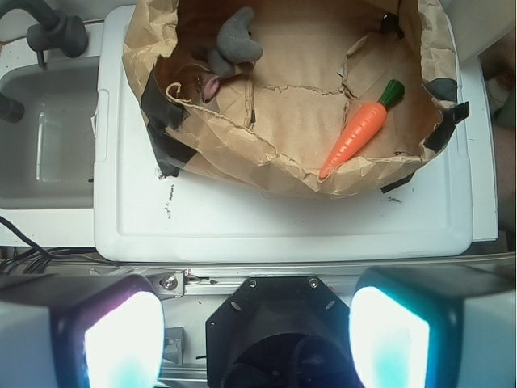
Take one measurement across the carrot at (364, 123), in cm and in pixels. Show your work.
Real span ≈ 11.8 cm
Edges: (323, 165), (402, 85)
Span in the image = sqrt((402 - 323)^2 + (165 - 85)^2) = 112 px
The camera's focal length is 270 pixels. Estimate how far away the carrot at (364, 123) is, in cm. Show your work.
Distance from the camera = focal length * real span / span in the image = 270 * 11.8 / 112 = 28.4 cm
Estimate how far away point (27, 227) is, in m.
0.30
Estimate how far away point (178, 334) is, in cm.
27.7
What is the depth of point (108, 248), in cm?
28.4
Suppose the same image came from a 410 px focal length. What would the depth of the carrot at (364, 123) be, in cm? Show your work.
Distance from the camera = focal length * real span / span in the image = 410 * 11.8 / 112 = 43.2 cm
